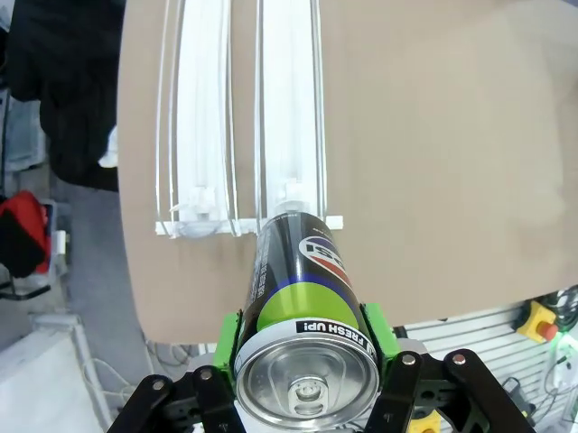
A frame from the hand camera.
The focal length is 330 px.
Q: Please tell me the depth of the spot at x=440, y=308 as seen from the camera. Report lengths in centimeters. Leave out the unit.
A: 45.3
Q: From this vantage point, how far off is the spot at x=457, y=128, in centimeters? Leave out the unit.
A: 41.8
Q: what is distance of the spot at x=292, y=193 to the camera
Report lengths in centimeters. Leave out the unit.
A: 41.2
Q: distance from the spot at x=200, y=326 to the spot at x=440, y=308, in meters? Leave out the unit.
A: 0.354
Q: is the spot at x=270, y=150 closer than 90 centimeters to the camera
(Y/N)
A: Y
